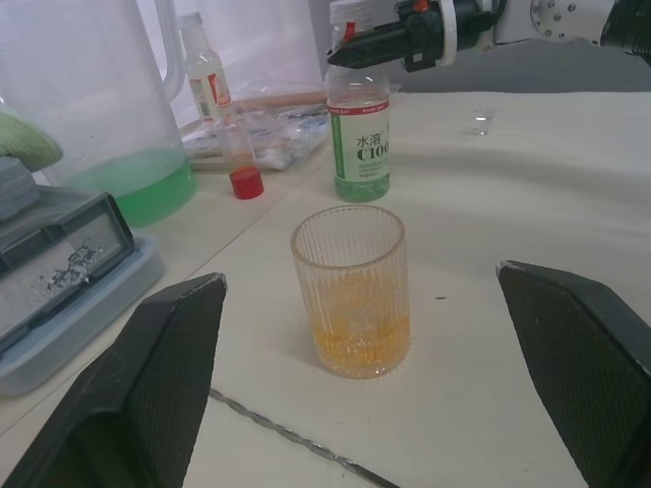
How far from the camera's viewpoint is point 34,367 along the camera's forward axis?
289mm

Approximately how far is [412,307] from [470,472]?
0.12 m

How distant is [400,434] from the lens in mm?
227

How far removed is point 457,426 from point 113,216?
324mm

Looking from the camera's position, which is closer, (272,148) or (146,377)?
(146,377)

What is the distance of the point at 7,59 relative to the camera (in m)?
0.37

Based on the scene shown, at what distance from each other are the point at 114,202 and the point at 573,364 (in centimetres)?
37.7

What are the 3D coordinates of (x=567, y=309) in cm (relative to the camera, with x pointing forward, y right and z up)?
(7.4, 4.5, -1.2)

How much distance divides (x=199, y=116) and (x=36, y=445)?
2.315 feet

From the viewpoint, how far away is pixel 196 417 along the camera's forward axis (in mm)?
78

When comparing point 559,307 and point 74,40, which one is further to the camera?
point 74,40

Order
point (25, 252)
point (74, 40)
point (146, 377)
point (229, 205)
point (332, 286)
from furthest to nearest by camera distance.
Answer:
point (229, 205) > point (74, 40) > point (25, 252) > point (332, 286) > point (146, 377)

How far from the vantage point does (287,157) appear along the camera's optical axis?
530mm

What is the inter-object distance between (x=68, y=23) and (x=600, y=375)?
47.7 cm

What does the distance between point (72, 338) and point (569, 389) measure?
345 mm

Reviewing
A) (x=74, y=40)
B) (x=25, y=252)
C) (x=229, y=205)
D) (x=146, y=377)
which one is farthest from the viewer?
(x=229, y=205)

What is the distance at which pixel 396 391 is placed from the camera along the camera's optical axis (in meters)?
0.25

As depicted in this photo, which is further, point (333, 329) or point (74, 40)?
point (74, 40)

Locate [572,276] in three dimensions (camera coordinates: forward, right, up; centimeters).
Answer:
(8.0, 4.9, -0.6)

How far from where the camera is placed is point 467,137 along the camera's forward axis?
0.55 metres

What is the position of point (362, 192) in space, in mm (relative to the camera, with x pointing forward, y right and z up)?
(447, 40, 59)

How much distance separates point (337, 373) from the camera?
26.7cm

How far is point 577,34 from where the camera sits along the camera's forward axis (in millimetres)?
331
